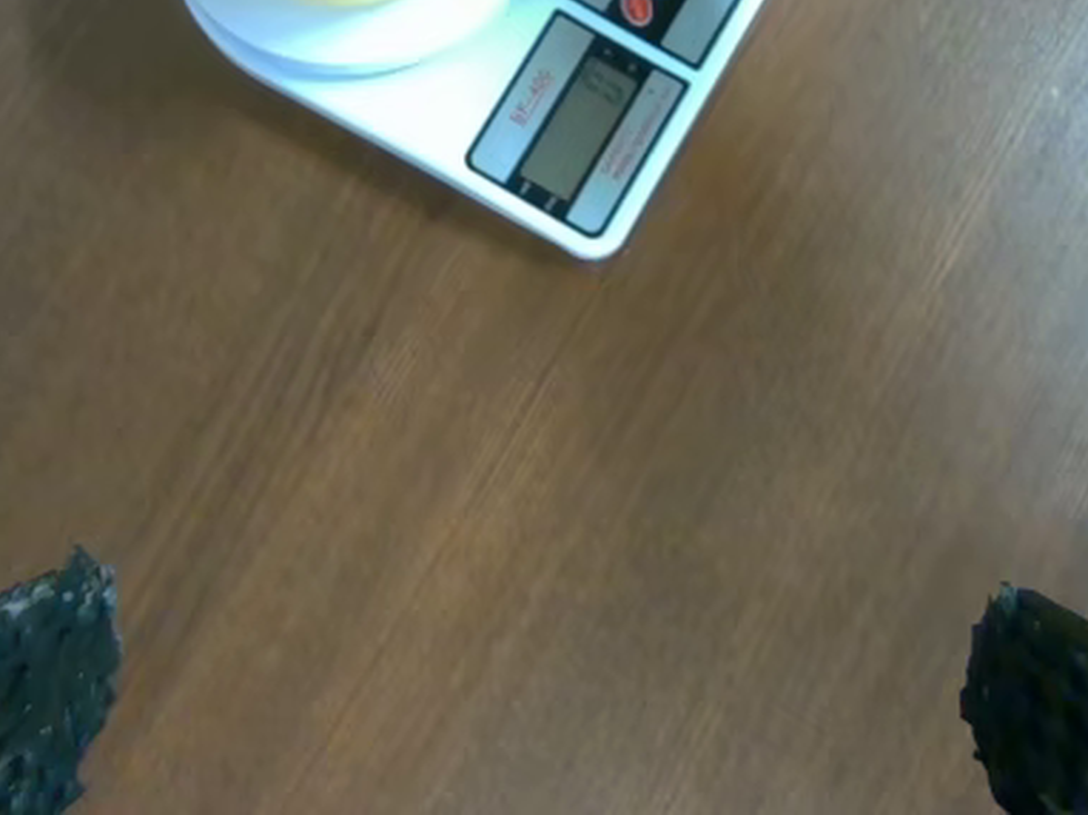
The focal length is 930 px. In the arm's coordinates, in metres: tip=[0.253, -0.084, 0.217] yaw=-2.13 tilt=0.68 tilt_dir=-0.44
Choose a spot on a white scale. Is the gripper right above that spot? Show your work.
White scale: pixel (528, 75)
Spot straight below the gripper: (614, 546)
Offset right in the picture ≈ -0.029 m
Offset up in the picture ≈ 0.163 m
Picture right, in the arm's axes = (cos(yaw), sin(yaw)) = (cos(-2.13), sin(-2.13)) = (-0.531, -0.848)
Picture up, in the arm's axes = (-sin(yaw), cos(yaw)) = (0.848, -0.531)
Move = offset right × picture right + offset up × picture up = -0.029 × (-0.531, -0.848) + 0.163 × (0.848, -0.531) = (0.154, -0.062) m
Goal = tip + move = (0.253, -0.084) + (0.154, -0.062) = (0.407, -0.146) m
Distance to move = √(0.154² + (-0.062)²) = 0.166 m
Lined up (within 0.02 m)? 0.166 ≥ 0.02, so no
